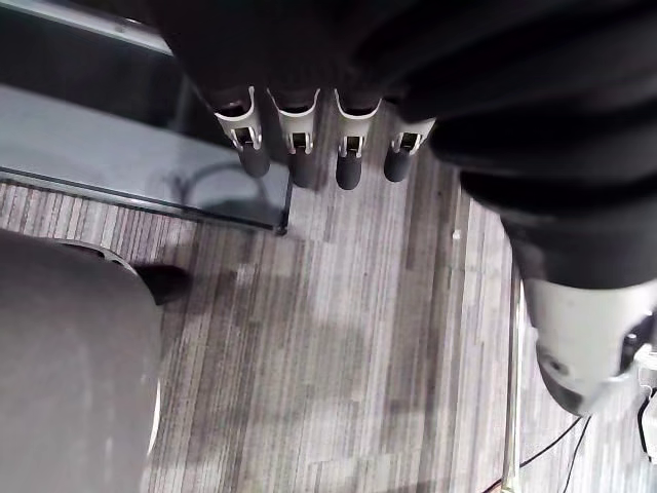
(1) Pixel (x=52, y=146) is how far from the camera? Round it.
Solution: 40 cm
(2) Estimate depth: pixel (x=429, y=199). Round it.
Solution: 83 cm
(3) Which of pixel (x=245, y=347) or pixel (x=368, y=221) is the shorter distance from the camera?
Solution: pixel (x=245, y=347)
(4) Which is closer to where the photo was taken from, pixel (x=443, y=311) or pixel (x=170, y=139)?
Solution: pixel (x=170, y=139)
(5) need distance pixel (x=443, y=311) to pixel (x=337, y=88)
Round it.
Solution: 81 cm
